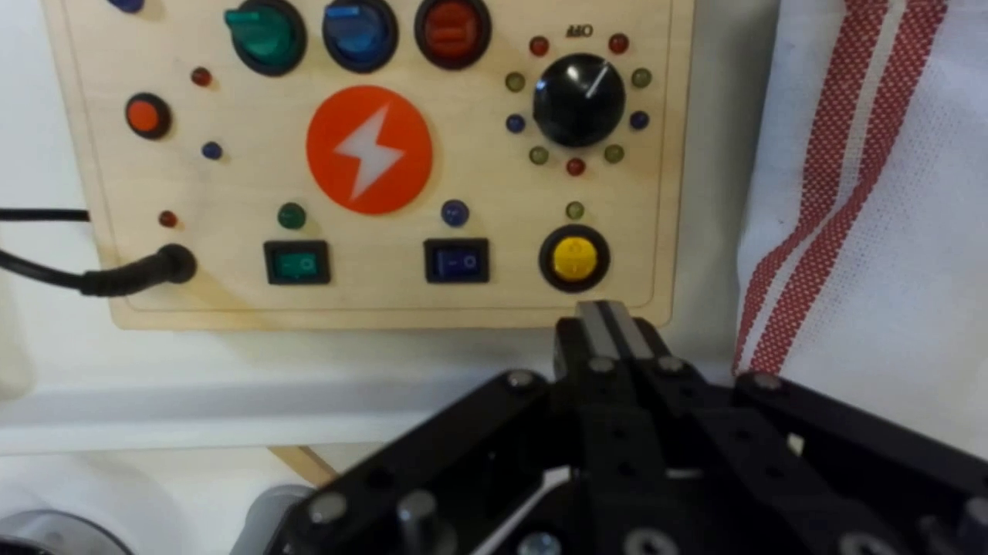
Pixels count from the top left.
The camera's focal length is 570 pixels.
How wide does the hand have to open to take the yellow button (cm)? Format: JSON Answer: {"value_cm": 1.4}
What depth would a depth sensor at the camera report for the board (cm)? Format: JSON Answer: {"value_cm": 18.6}
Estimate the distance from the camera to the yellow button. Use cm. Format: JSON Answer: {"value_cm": 18.1}
